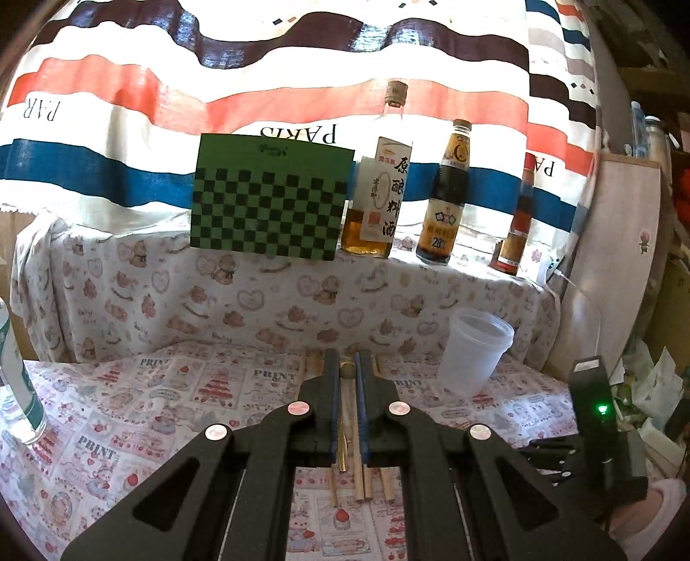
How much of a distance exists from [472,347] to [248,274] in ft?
0.96

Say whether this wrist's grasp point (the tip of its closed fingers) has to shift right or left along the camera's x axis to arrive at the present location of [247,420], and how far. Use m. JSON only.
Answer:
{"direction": "left", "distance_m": 0.098}

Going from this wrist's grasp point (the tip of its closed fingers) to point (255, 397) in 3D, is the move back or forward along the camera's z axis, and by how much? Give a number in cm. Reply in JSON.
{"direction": "forward", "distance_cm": 13.8}

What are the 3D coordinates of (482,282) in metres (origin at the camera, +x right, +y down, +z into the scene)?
(0.228, -0.010, 0.393)

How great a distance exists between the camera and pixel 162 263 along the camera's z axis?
0.29m

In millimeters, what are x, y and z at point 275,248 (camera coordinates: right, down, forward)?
(-77, -45, 293)

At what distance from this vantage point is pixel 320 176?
26.7cm

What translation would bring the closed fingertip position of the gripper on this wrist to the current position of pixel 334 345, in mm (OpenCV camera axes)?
(-12, 47, 244)

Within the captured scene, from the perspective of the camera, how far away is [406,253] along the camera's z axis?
1.396 ft

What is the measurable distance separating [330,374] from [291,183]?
22.5 cm

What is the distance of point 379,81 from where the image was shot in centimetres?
30.2

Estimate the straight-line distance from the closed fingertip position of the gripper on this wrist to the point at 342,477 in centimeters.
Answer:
14.5

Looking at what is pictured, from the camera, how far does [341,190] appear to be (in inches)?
10.96

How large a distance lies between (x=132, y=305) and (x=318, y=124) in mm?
387

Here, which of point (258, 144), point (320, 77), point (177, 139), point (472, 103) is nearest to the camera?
point (258, 144)

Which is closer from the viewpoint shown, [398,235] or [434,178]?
[434,178]

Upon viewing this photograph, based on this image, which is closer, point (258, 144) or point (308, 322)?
point (258, 144)

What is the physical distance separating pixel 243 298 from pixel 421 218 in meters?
0.30

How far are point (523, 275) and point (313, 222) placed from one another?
0.50 meters

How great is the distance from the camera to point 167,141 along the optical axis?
10.32 inches

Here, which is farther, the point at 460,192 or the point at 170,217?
the point at 460,192

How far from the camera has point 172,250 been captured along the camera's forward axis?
284 millimetres

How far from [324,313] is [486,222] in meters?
0.29

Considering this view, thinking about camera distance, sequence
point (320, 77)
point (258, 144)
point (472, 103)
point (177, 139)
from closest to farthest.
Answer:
point (258, 144), point (177, 139), point (320, 77), point (472, 103)

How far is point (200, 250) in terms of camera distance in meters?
0.29

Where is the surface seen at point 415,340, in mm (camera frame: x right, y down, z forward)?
(115, 83, 406)

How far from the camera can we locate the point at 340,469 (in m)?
0.20
